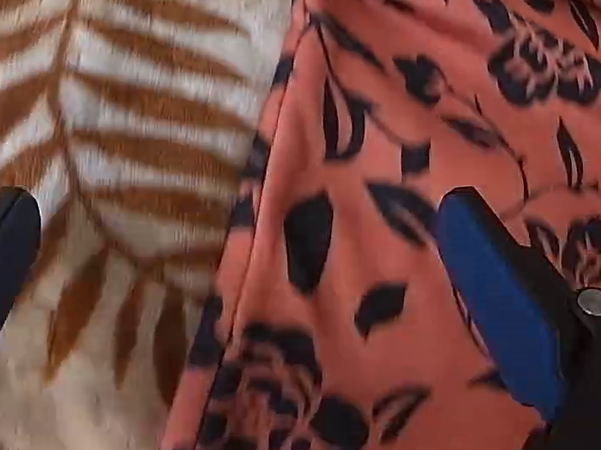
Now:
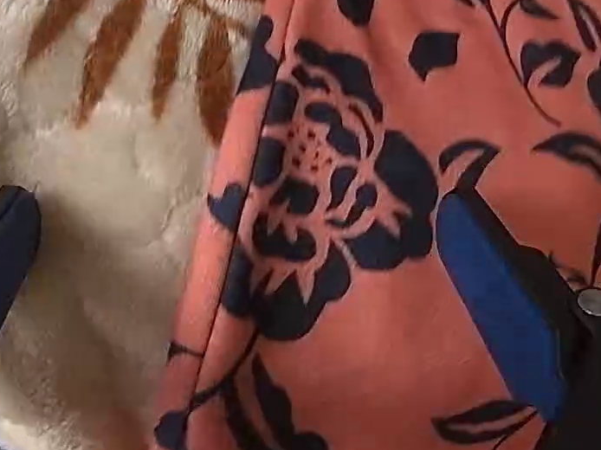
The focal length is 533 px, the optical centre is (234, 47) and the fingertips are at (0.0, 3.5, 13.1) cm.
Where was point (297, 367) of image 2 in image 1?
out of view
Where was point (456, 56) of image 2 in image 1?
[402, 306]
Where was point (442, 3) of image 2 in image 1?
[396, 249]
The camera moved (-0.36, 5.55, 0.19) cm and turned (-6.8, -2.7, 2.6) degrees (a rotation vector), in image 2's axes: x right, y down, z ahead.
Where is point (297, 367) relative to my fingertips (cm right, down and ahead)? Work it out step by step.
Match in image 1: out of view, so can't triangulate
Depth by eye ≈ 10.4 cm
Right of the camera ≈ 1.4 cm
Down from the camera ≈ 7.2 cm
From the fingertips = (right, down, depth) − fingertips = (1.4, 7.2, 10.4) − (0.0, 3.5, 13.1) = (1.4, 3.7, -2.7) cm
Between the fingers? no
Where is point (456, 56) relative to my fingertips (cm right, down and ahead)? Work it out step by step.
Match in image 1: (402, 306)
Lens distortion: too large to triangulate
Depth by eye ≈ 14.3 cm
Right of the camera ≈ 6.4 cm
Down from the camera ≈ 0.3 cm
From the fingertips = (right, down, depth) − fingertips = (6.4, 0.3, 14.3) − (0.0, 3.5, 13.1) = (6.4, -3.2, 1.2) cm
Between the fingers? no
